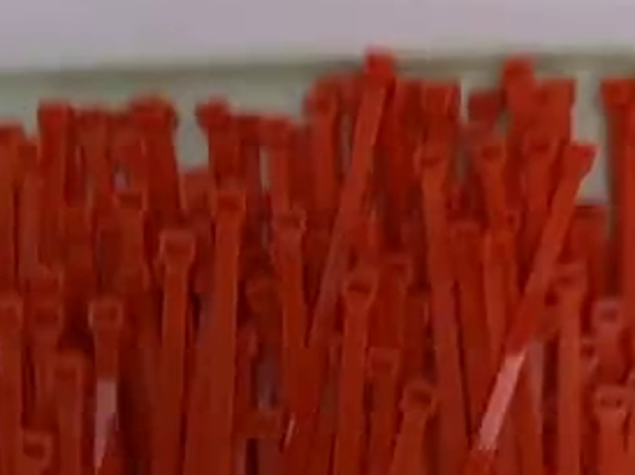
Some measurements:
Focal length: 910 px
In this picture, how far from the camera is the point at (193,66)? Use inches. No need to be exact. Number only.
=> 11
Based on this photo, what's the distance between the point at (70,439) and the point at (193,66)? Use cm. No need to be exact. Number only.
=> 11
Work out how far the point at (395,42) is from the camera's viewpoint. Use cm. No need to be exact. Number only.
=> 28
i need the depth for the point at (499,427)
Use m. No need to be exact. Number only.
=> 0.23
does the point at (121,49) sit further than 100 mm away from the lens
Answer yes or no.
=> Yes.
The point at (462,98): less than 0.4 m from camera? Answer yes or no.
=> Yes.
